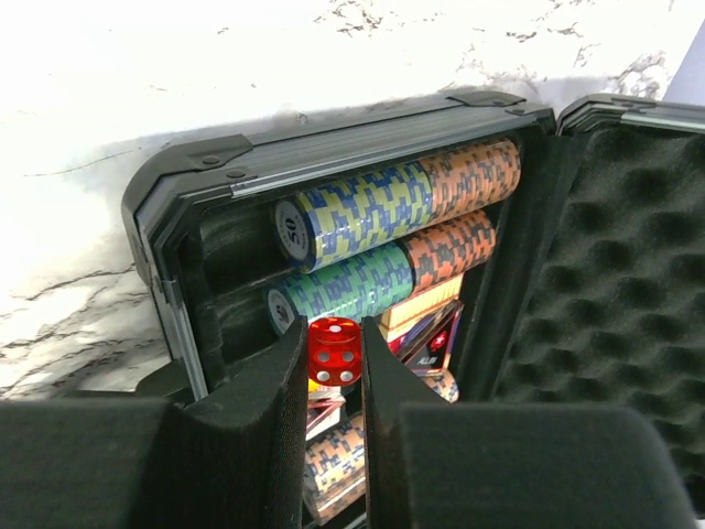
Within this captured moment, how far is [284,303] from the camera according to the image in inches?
7.94

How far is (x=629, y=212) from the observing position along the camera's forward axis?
263mm

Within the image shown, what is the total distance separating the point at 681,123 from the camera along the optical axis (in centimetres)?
21.9

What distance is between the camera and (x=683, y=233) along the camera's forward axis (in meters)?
0.261

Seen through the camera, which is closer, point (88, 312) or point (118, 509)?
point (118, 509)

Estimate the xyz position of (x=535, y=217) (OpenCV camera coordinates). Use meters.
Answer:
(0.108, -0.031, 0.259)

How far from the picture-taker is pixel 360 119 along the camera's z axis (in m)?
0.190

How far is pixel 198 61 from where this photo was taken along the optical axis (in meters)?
0.156

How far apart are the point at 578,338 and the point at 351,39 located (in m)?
0.268

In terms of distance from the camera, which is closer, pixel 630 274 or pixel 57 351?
pixel 57 351

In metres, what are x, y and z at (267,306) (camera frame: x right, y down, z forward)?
(-0.046, 0.019, 0.221)

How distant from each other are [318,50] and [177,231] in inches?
4.09

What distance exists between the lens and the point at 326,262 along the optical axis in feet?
0.607

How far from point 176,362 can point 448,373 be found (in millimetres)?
238

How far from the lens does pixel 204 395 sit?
171 mm

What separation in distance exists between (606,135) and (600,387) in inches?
8.20

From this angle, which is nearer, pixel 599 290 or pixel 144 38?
pixel 144 38

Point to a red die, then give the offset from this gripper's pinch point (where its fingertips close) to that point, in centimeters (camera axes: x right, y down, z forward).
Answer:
(334, 351), offset (0.0, 0.8, -0.8)
